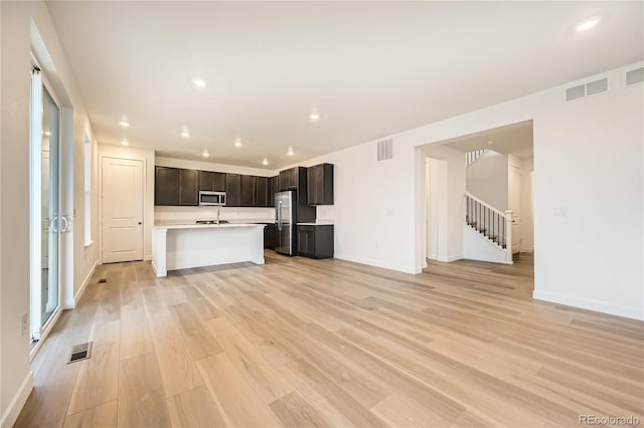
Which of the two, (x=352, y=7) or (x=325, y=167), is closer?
(x=352, y=7)

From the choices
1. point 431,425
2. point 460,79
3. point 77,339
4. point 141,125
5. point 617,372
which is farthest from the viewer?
point 141,125

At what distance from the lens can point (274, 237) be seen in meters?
7.93

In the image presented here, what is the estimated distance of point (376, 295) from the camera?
3.46 metres

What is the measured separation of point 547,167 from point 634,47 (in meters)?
1.26

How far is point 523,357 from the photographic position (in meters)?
1.96

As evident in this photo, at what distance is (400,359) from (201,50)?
10.3 ft

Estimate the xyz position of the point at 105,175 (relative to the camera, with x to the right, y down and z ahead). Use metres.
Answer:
(-4.77, -0.85, 5.76)

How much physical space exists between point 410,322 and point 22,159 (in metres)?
3.16

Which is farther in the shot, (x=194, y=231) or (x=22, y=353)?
(x=194, y=231)

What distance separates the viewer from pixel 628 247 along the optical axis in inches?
107

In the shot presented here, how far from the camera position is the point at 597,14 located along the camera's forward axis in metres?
2.00

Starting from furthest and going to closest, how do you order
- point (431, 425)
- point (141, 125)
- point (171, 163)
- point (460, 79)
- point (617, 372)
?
point (171, 163) > point (141, 125) > point (460, 79) > point (617, 372) > point (431, 425)

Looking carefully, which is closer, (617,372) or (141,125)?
(617,372)

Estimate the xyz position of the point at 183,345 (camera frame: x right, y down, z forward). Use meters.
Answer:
(-1.14, 1.08, 2.15)

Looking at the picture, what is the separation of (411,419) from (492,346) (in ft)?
3.93

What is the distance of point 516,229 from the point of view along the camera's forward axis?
7160 mm

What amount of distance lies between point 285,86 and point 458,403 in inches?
129

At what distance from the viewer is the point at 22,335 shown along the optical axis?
1511mm

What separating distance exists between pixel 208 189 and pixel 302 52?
5.82 meters

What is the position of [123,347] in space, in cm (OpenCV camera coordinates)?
(-161, 108, 212)

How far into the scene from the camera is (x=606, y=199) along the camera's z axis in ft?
9.33

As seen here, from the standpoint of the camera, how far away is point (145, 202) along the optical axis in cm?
613
